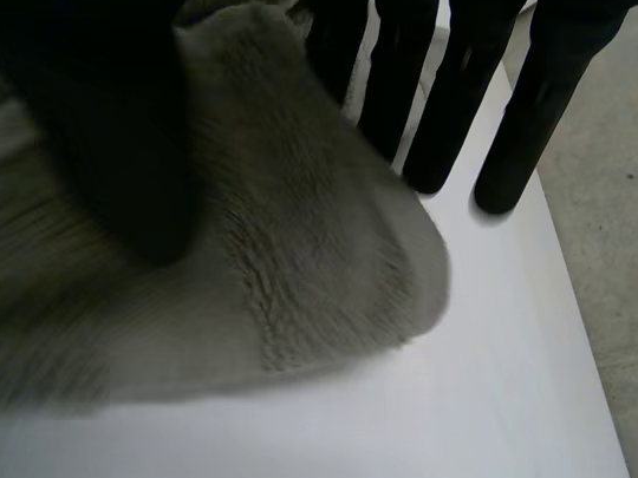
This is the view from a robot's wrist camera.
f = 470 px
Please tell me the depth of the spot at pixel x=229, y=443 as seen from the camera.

5 inches

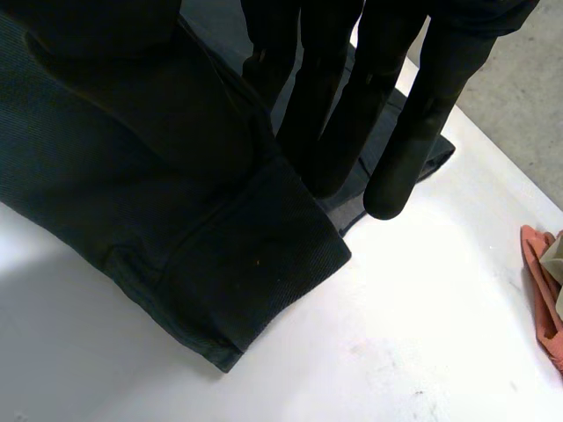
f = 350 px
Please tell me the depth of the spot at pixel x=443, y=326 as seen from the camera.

9 inches

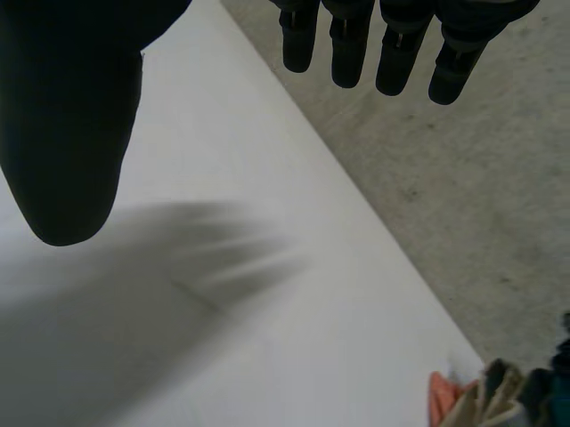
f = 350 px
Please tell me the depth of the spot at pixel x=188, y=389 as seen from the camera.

7 inches

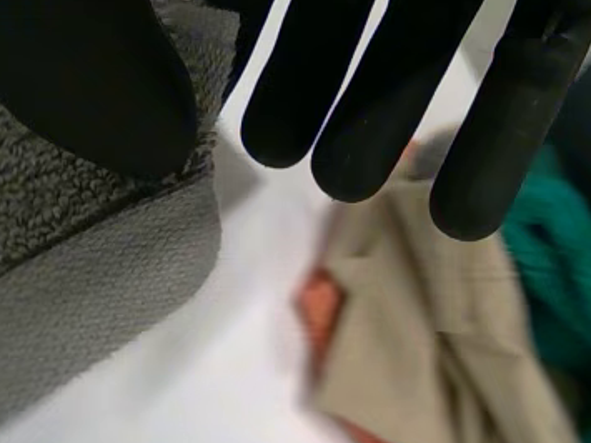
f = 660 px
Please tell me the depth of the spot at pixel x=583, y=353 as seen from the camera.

10 inches

